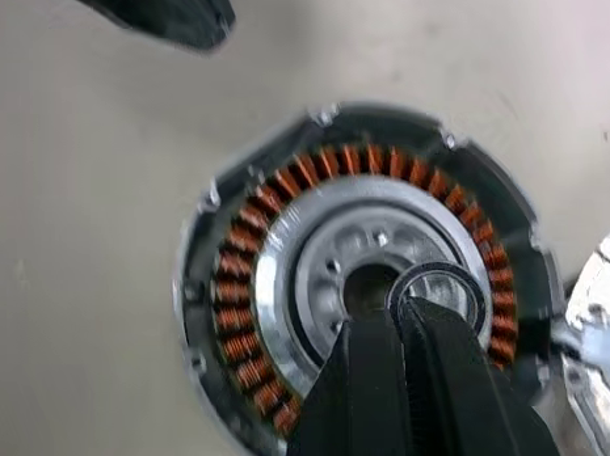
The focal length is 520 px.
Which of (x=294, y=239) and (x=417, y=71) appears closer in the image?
(x=294, y=239)

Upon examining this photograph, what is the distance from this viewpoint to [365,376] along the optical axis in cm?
6.7

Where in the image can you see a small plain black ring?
(438, 296)

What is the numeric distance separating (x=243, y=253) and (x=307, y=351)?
0.088 feet

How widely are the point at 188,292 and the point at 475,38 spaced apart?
13.1cm

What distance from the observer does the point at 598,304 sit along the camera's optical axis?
123 millimetres

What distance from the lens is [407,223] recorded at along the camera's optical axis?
0.126 meters

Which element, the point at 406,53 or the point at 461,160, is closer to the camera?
the point at 461,160

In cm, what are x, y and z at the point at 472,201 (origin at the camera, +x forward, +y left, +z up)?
(13.0, -4.3, 0.7)

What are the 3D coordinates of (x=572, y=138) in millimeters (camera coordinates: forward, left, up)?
(176, -94, 31)

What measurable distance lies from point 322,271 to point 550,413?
0.066 meters

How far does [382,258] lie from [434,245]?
0.045ft

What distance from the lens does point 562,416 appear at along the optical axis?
0.120 metres

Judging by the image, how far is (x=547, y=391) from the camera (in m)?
0.121

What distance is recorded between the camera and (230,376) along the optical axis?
0.113 meters

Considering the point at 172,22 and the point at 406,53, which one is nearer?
the point at 172,22

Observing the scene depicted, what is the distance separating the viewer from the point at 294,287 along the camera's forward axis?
0.390 feet

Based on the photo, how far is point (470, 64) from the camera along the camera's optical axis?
0.174 meters
